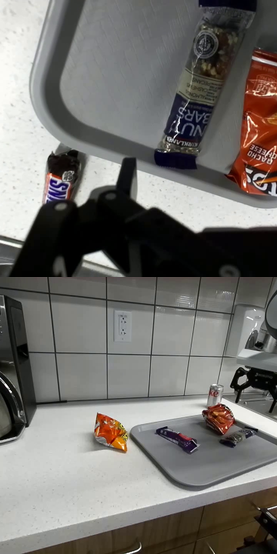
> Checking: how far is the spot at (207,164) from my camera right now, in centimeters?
28.9cm
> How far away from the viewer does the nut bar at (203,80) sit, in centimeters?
22.4cm
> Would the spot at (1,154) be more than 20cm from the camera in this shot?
yes
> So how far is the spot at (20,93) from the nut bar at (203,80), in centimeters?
15.6cm
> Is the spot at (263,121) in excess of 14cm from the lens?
yes
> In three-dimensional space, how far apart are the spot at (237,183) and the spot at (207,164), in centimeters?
3.5cm
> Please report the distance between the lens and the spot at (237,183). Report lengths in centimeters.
27.3cm
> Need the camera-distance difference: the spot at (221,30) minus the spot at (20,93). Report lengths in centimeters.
-4.4cm
